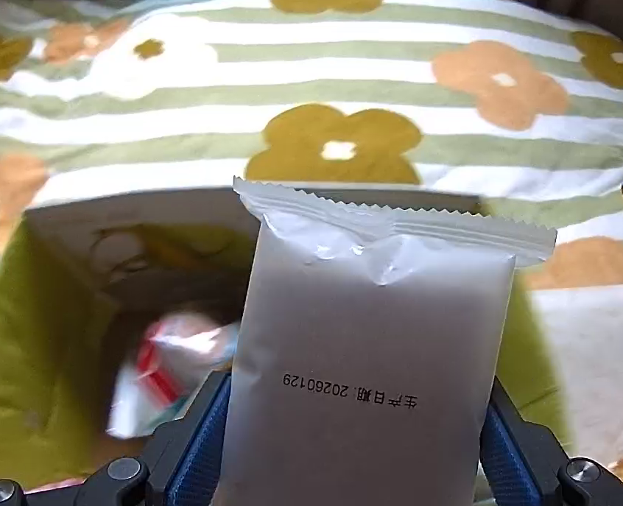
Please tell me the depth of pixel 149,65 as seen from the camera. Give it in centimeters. 86.8 cm
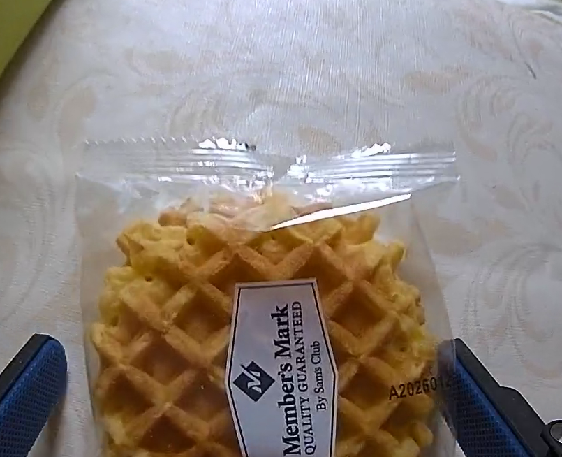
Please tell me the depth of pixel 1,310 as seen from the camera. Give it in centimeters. 11.6 cm
